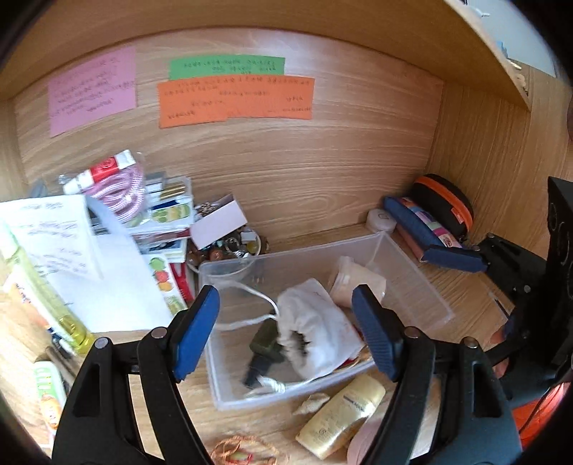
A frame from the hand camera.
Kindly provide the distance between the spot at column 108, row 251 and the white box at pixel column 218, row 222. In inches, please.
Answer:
Roughly 5.3 inches.
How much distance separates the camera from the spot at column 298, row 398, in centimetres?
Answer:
Roughly 18.4 centimetres.
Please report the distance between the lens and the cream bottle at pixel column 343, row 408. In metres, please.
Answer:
Roughly 0.155 metres.
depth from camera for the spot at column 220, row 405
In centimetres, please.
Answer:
Roughly 12.1 centimetres.
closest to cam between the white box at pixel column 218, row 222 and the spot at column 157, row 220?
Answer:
The spot at column 157, row 220.
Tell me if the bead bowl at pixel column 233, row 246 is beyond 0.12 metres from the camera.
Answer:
Yep.
